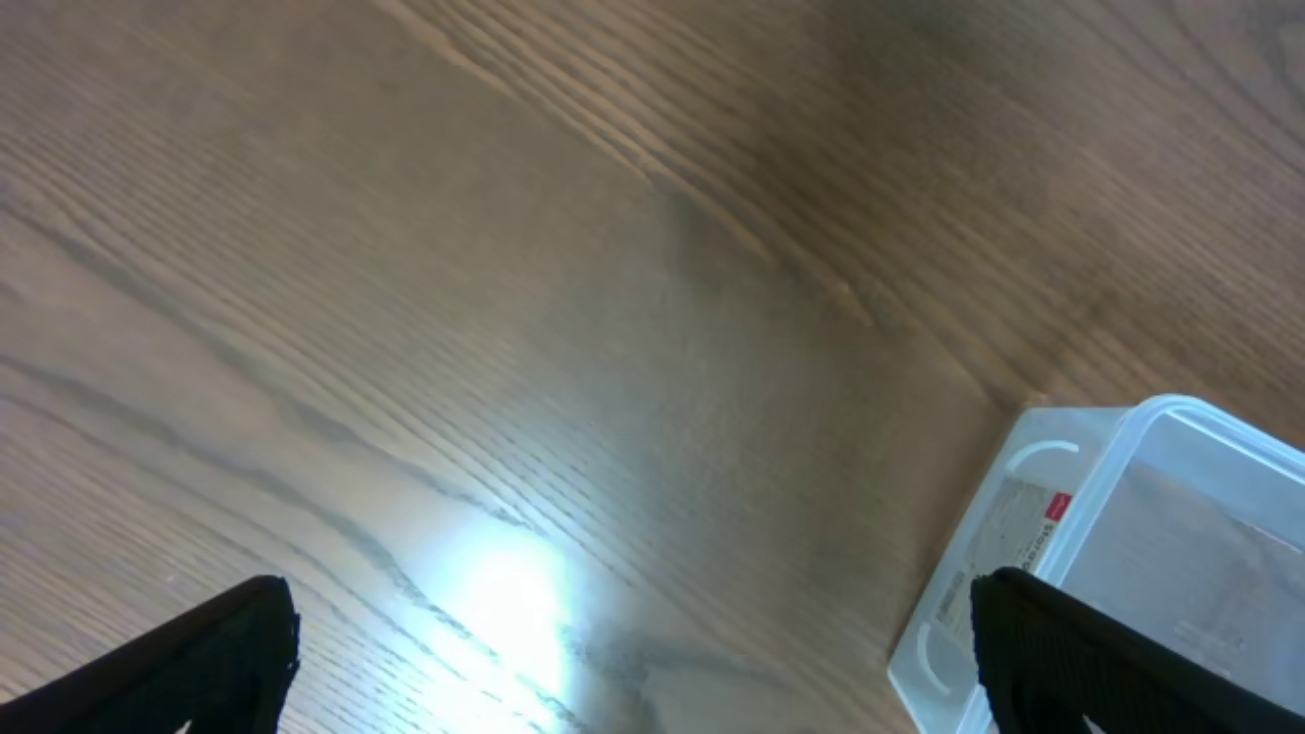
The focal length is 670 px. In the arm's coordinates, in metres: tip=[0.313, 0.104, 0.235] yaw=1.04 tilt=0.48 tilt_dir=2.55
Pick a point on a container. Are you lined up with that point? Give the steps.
Container: at (1138, 500)
Going straight down, the gripper lands at: (637, 443)
Error right in the image ≈ 0.264 m
Error up in the image ≈ -0.027 m
Image right, in the arm's axes = (cos(yaw), sin(yaw)) = (cos(1.04), sin(1.04)) = (0.506, 0.862)
Image up, in the arm's axes = (-sin(yaw), cos(yaw)) = (-0.862, 0.506)
Move = error right × image right + error up × image up = 0.264 × (0.506, 0.862) + (-0.027) × (-0.862, 0.506) = (0.157, 0.214) m
New position = tip + move = (0.313, 0.104) + (0.157, 0.214) = (0.470, 0.318) m
Length of the move = √(0.157² + 0.214²) = 0.265 m
Lined up (within 0.02 m)? 0.265 ≥ 0.02, so no
